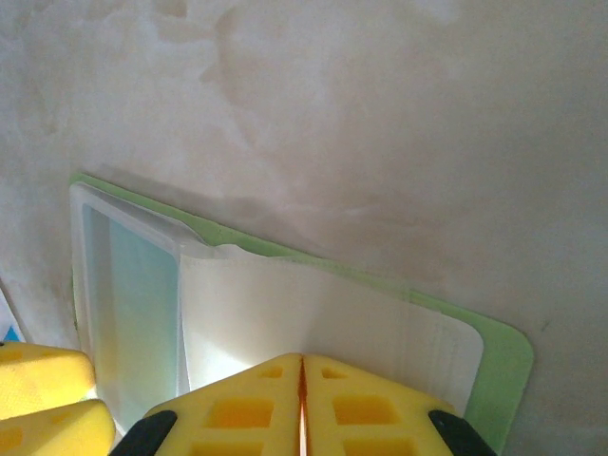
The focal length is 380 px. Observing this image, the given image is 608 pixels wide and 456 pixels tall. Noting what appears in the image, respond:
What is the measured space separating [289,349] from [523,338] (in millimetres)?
53

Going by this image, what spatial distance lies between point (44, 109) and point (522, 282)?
17.8 cm

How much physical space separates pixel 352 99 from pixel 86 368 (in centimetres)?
14.9

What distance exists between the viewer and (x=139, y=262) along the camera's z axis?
0.126 meters

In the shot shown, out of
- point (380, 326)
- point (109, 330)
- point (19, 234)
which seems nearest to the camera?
point (380, 326)

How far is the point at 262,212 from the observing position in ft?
0.311

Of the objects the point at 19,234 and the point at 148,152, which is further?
the point at 19,234

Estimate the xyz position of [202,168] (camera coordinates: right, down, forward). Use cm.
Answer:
(-2.8, -1.8, 10.4)

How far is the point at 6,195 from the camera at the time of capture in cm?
18.9

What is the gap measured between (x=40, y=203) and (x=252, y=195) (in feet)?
0.424

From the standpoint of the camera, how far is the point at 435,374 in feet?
0.250

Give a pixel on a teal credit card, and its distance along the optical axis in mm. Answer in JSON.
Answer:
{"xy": [142, 294], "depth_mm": 128}

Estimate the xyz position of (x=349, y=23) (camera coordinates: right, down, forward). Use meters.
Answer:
(0.009, -0.041, 0.074)

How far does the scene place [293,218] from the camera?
90 mm

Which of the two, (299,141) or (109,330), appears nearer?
(299,141)

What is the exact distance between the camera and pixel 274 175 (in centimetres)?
9.1

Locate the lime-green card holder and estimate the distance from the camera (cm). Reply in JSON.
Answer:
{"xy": [505, 361], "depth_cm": 6.8}

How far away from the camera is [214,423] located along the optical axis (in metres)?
0.063

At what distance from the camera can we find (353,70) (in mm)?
75
